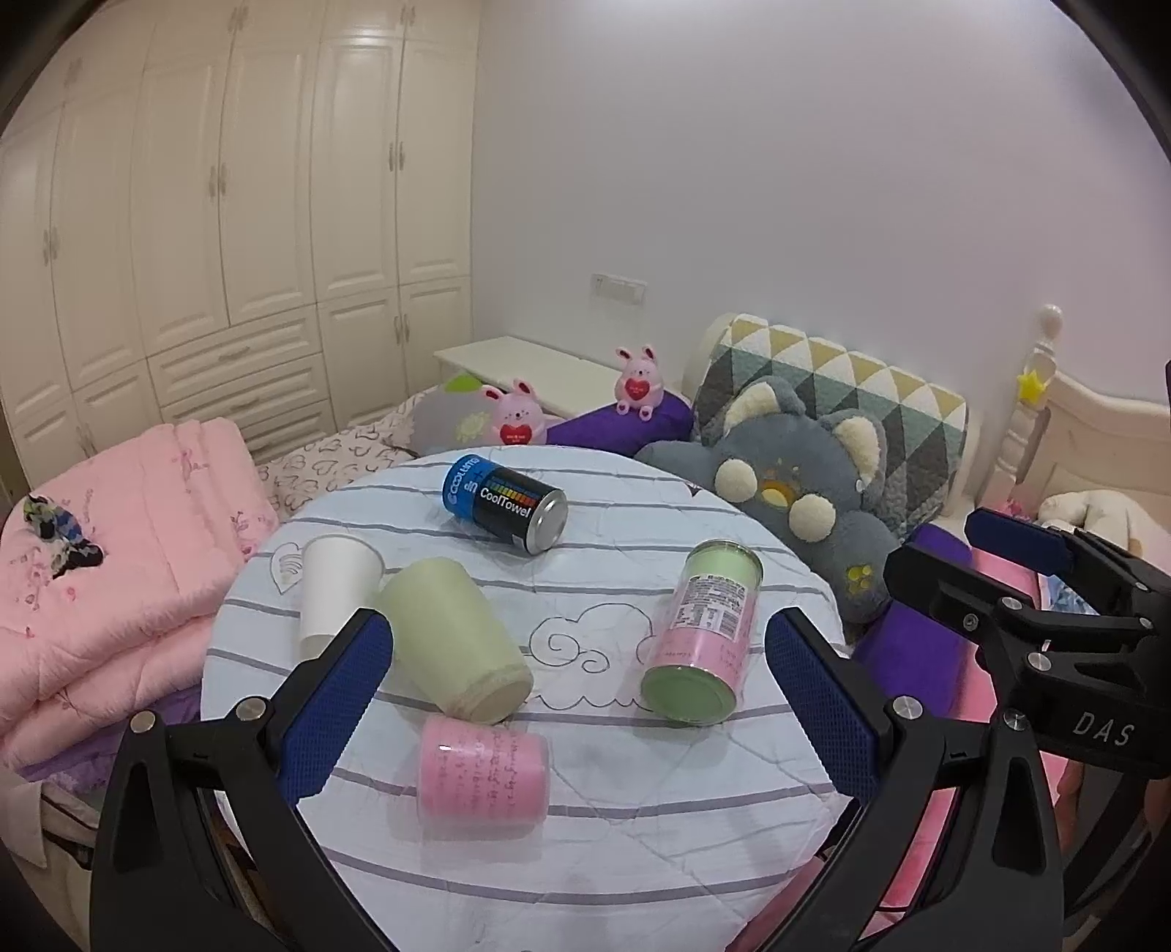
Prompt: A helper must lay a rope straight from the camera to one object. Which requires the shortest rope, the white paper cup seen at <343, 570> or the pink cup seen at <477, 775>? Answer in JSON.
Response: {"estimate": "the pink cup"}

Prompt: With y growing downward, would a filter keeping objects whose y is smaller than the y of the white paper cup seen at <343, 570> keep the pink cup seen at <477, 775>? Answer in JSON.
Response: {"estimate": "no"}

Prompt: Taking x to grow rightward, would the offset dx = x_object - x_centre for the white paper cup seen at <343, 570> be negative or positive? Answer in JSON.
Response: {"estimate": "negative"}

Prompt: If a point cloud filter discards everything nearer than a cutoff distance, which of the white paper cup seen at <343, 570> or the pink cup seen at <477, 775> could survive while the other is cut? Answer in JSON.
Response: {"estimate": "the white paper cup"}

